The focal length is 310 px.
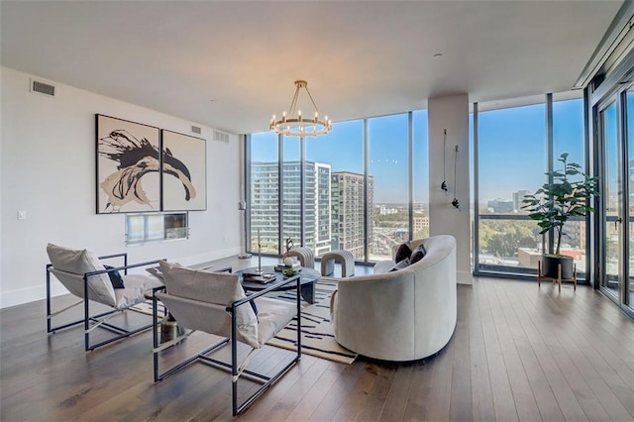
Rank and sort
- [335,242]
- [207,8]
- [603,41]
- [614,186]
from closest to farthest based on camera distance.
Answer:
[207,8] → [603,41] → [614,186] → [335,242]

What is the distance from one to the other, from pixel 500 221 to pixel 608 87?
7.52ft

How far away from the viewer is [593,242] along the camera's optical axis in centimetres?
464

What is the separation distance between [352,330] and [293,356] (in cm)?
54

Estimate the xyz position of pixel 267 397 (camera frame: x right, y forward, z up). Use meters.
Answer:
(-0.33, 2.09, -1.25)

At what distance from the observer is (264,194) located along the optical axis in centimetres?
760

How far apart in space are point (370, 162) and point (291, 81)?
2.54m

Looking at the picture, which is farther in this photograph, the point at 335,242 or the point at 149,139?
the point at 335,242

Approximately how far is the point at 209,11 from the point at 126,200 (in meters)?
3.69

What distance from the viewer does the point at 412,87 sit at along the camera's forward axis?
4508mm

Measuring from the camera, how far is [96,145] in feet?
15.6

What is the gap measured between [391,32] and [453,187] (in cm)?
280

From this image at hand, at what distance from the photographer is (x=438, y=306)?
8.55 feet

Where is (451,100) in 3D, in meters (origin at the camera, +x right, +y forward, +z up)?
(2.11, 4.92, 1.74)

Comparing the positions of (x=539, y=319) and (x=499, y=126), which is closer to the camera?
(x=539, y=319)

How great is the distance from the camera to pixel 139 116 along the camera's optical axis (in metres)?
5.37

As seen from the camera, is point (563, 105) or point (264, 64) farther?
point (563, 105)

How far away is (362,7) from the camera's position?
104 inches

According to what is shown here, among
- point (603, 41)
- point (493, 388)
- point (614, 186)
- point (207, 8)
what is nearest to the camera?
point (493, 388)

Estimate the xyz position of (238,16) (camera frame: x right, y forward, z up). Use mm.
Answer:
(-695, 2762, 1717)

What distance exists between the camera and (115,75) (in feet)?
13.3

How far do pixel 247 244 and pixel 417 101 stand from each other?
16.7ft

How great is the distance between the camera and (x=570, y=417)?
73.7 inches
